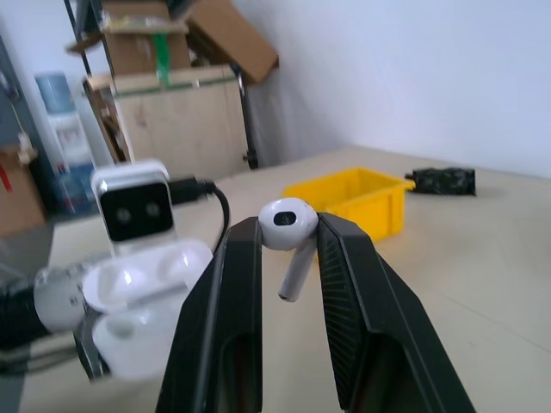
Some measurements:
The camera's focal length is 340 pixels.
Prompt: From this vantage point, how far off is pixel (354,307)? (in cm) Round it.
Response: 6 centimetres

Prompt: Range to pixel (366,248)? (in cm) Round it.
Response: 7 centimetres

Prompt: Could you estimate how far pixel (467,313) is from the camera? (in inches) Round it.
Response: 13 inches

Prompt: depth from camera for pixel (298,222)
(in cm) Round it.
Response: 10 centimetres

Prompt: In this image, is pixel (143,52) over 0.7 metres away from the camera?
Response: yes

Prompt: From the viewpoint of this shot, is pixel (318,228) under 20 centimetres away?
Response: yes

